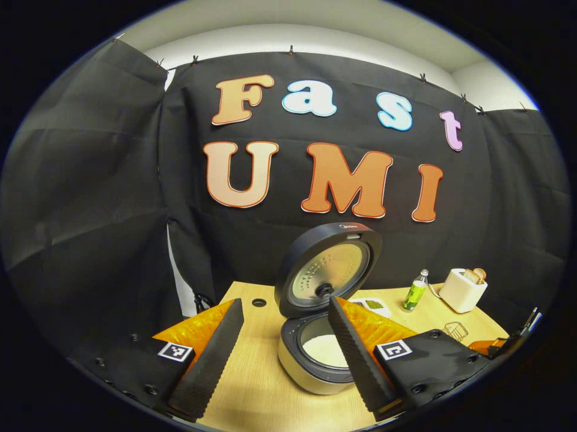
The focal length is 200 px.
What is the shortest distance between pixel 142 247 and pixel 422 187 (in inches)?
51.48

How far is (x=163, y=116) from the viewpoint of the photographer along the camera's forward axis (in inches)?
28.60

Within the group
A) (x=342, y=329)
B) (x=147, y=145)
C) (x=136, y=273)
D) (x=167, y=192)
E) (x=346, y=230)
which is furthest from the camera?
(x=167, y=192)

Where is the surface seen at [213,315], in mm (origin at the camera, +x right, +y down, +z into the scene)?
(-51, 78, 108)

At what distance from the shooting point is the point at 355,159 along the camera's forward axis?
0.720 metres

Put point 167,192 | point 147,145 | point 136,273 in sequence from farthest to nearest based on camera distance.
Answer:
point 167,192
point 147,145
point 136,273

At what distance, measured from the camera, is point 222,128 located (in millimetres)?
740

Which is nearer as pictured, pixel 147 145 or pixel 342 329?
pixel 342 329

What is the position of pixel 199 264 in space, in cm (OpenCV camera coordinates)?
(-50.7, 31.7, 97.8)

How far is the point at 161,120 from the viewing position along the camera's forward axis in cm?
73.1

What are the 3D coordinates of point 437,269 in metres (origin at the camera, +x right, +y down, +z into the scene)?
(0.838, 0.329, 0.795)

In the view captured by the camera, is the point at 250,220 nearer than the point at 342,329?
No

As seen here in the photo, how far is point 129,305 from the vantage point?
0.514 metres

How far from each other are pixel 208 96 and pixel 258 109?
11.44 inches

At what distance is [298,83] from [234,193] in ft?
2.153

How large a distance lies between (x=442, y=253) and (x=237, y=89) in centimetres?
140.4

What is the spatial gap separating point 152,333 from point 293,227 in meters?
0.943

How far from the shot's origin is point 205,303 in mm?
1037

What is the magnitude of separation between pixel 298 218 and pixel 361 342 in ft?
2.367

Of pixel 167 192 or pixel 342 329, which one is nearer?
pixel 342 329

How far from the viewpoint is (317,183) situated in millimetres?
748

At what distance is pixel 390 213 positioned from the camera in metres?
0.766

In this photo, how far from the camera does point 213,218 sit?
0.864m
